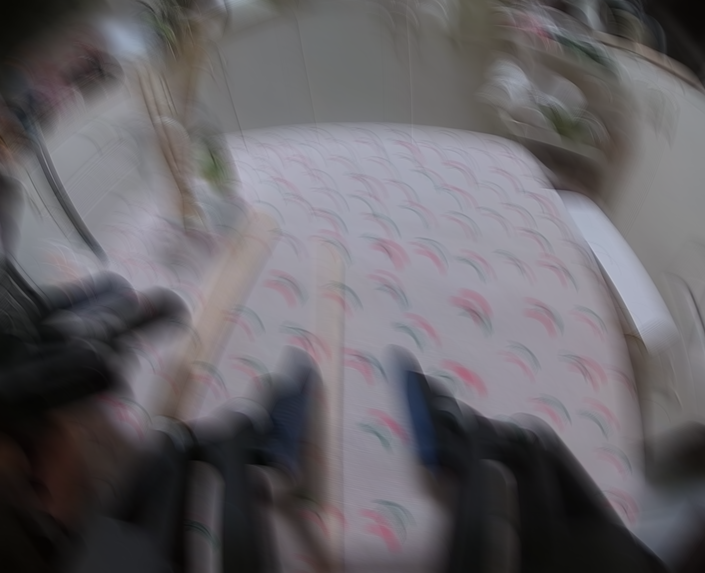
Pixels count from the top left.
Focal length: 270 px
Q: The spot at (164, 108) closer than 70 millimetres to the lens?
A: no
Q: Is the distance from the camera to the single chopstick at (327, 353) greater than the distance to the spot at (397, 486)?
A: yes
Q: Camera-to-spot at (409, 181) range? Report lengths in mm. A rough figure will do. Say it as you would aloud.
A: two hundred twenty-one millimetres
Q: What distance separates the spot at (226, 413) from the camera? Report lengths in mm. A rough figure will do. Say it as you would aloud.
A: one hundred twenty-one millimetres
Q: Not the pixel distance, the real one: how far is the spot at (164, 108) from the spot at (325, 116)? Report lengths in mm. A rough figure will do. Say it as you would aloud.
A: nine hundred forty-four millimetres
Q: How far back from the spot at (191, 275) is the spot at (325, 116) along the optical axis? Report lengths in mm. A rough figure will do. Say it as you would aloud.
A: seven hundred ten millimetres
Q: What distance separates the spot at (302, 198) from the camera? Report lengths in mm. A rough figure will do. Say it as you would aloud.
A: two hundred twenty-two millimetres
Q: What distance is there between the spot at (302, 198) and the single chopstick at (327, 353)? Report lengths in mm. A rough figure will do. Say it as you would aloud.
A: one hundred forty-seven millimetres
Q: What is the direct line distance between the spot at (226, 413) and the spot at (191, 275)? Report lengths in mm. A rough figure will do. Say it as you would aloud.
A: one hundred sixteen millimetres
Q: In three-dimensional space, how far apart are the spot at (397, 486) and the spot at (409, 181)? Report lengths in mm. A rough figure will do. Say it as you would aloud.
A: two hundred twenty-four millimetres
